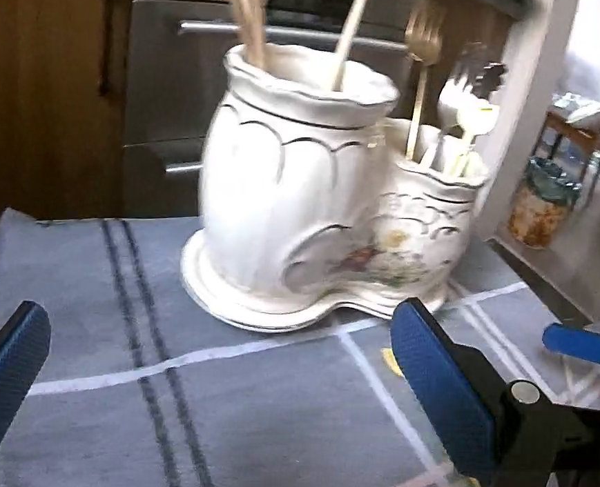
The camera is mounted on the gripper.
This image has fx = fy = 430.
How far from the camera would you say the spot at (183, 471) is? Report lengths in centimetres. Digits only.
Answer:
17.4
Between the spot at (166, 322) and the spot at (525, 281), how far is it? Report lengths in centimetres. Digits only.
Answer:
141.1
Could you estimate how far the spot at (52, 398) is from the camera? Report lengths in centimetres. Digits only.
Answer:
17.8
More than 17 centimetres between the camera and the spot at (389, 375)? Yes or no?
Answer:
Yes
